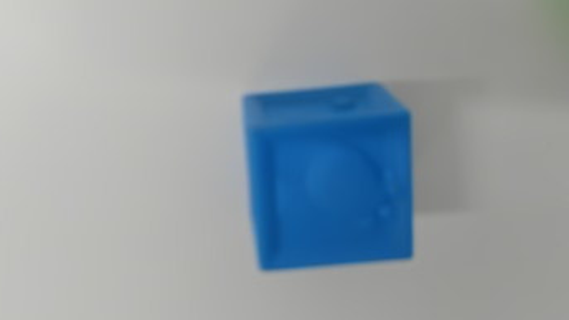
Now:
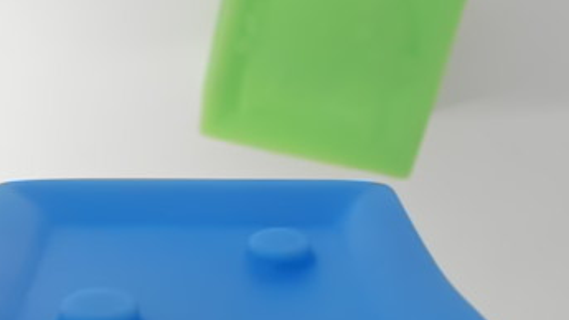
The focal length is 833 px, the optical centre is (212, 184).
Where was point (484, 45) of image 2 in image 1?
out of view
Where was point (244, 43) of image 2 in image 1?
out of view
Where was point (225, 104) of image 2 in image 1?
out of view
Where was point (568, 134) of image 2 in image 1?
out of view
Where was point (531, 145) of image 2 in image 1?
out of view
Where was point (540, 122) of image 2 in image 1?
out of view
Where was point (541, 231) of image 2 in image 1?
out of view
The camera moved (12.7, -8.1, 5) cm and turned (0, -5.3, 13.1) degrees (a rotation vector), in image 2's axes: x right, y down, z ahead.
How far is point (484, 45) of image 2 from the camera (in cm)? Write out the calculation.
Same point in image 1: out of view, so can't triangulate
Depth ≈ 24.7 cm
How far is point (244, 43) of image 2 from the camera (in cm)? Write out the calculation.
Same point in image 1: out of view, so can't triangulate
Depth ≈ 19.6 cm
